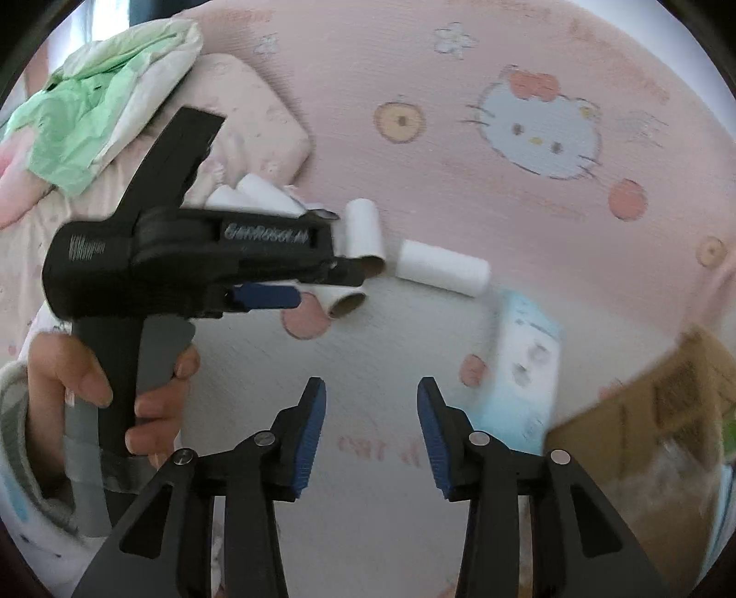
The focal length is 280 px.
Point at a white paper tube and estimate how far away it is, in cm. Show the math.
Pixel: (435, 267)
Opposite edges: (439, 287), (449, 250)
Apparent span = sqrt((449 - 439)^2 + (287 - 250)^2) = 38 px
Real span ≈ 4.3 cm
Distance from the camera = focal length * real span / apparent span = 280 * 4.3 / 38 = 31.7 cm
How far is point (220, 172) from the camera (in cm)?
30.8
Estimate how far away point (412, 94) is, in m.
0.299
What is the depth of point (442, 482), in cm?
6.9
